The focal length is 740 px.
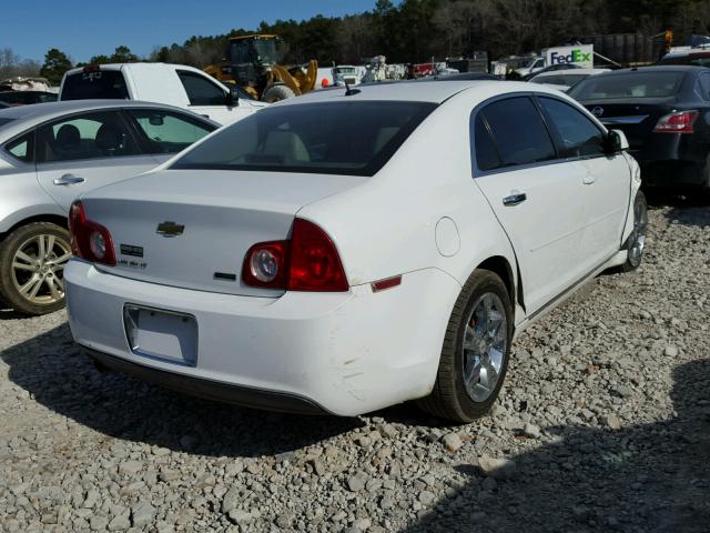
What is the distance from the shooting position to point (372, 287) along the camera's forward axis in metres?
2.83

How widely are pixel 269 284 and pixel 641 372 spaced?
2338 millimetres

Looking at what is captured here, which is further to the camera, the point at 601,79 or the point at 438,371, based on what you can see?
the point at 601,79

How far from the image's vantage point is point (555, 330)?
15.7ft

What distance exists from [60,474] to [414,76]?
158ft

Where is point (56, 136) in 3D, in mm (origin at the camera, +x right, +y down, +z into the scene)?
(-2314, -1009, 5723)

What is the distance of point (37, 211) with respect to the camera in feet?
17.6

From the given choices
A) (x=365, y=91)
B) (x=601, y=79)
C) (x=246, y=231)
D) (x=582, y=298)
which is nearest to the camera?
(x=246, y=231)

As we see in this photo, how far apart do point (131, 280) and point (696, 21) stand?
252 feet

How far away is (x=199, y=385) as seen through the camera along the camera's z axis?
300cm

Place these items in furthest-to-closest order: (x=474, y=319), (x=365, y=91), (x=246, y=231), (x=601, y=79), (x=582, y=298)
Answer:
(x=601, y=79) → (x=582, y=298) → (x=365, y=91) → (x=474, y=319) → (x=246, y=231)

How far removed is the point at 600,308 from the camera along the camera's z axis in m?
5.18

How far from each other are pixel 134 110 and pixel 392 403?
4282mm

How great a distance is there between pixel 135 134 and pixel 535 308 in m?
3.81

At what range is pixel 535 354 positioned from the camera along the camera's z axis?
439 cm

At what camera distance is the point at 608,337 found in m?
4.63

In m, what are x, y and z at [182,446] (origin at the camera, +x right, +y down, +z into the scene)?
(-0.81, 0.85, 3.48)

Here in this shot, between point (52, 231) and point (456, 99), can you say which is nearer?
point (456, 99)

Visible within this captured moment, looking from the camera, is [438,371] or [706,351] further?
[706,351]

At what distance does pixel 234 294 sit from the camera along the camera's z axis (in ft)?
9.59

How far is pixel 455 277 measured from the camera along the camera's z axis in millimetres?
3154

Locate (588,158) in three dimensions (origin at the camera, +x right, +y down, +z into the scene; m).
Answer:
(1.49, -0.69, 4.71)

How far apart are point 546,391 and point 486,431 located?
1.90 feet
